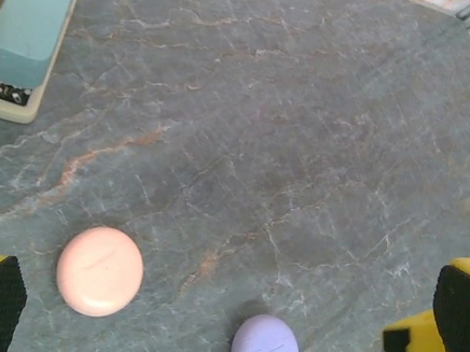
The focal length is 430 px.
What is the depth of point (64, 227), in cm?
25.9
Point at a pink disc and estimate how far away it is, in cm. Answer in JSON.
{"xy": [101, 262], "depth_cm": 24.2}
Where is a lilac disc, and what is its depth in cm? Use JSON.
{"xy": [264, 345], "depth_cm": 27.4}
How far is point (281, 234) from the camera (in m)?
0.341
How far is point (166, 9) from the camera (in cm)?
37.6
